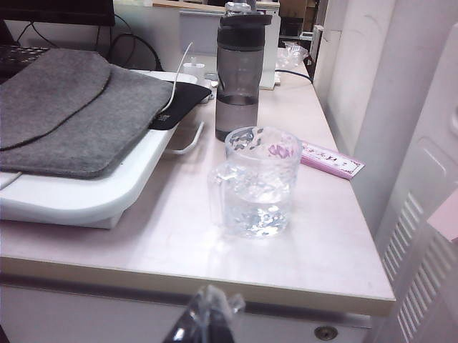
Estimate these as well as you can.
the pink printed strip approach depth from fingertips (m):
0.376
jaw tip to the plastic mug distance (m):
0.231
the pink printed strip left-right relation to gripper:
right
